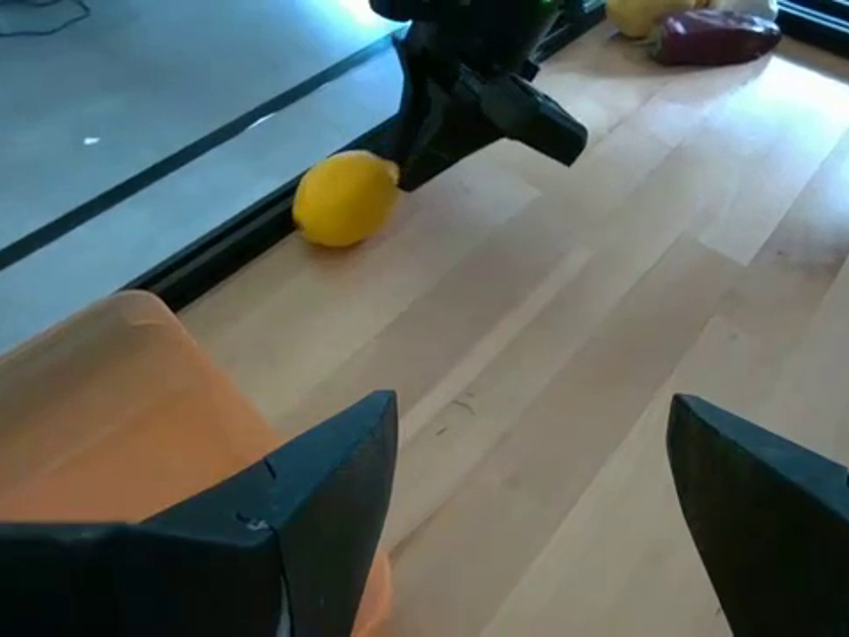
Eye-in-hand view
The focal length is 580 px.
Q1. Test: the yellow lemon located at (x=345, y=200) width greater than 4cm?
A1. yes

Q2. closest to cam between the pepper located at (x=706, y=36) and the yellow lemon located at (x=345, y=200)?
A2. yellow lemon

